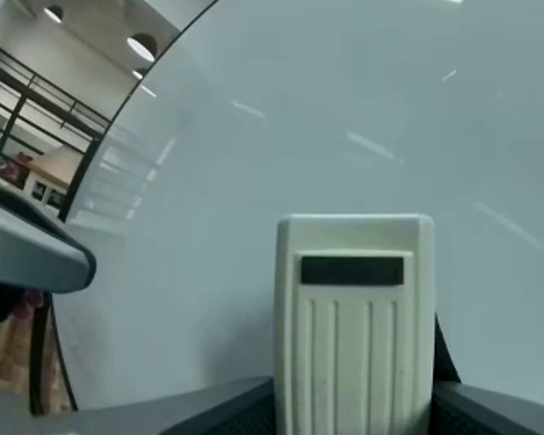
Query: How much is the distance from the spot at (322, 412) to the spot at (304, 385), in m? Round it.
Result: 0.01 metres
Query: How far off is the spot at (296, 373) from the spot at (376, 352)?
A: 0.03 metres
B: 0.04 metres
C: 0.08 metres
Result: A
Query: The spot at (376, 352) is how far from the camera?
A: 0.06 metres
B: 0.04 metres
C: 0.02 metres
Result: A
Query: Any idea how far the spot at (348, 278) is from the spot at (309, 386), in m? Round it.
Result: 0.04 metres
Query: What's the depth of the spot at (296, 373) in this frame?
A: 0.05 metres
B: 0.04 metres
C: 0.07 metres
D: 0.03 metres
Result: C
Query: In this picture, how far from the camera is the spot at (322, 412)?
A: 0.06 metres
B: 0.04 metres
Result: A
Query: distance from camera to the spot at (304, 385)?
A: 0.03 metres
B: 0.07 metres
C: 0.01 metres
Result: B
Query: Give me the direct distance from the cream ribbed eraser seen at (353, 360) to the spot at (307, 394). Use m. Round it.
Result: 0.02 metres
